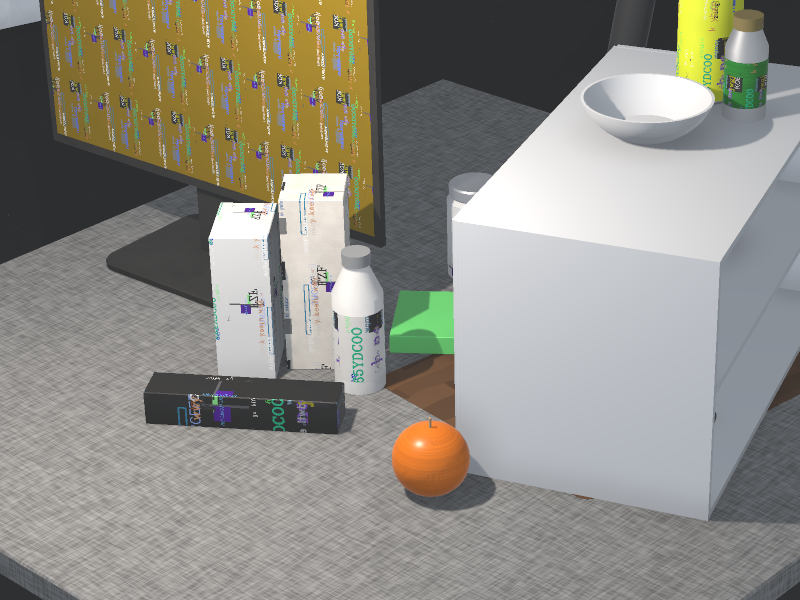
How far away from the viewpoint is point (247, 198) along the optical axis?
97.62 inches

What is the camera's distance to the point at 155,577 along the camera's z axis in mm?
1993

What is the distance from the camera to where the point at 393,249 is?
2.590 meters

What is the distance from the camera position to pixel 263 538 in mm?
2045

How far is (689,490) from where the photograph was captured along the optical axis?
204.6cm

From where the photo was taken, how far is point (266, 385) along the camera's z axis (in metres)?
2.229

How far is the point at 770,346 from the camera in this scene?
2339 millimetres

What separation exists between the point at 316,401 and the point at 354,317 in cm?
10.1

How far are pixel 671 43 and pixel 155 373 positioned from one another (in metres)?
3.408

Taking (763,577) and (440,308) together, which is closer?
(763,577)

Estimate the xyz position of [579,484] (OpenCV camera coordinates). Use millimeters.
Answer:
(171, 176, 2093)

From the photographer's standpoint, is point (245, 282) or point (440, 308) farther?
point (440, 308)

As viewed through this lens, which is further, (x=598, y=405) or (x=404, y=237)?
(x=404, y=237)

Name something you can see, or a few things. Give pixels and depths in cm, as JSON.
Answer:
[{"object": "bowl", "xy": [647, 106], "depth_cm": 223.0}]

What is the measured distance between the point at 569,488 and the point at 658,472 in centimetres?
9.5

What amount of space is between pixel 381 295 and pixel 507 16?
3.503 m

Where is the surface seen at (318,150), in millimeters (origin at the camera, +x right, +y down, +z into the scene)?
(-88, -162, 2376)

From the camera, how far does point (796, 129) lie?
2.193m
